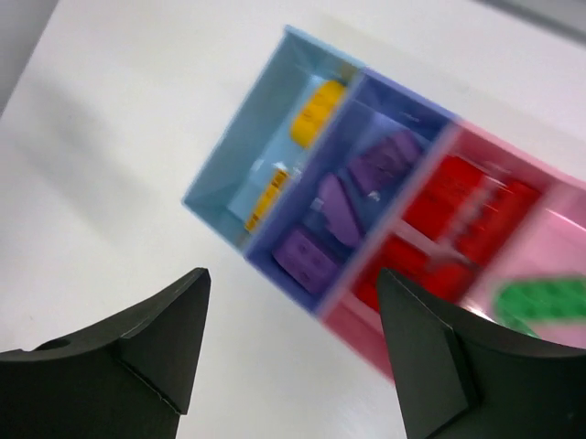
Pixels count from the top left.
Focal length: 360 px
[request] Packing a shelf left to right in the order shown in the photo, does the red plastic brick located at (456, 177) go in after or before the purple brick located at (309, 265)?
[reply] after
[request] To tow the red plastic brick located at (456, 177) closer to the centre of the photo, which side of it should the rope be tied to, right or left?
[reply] left
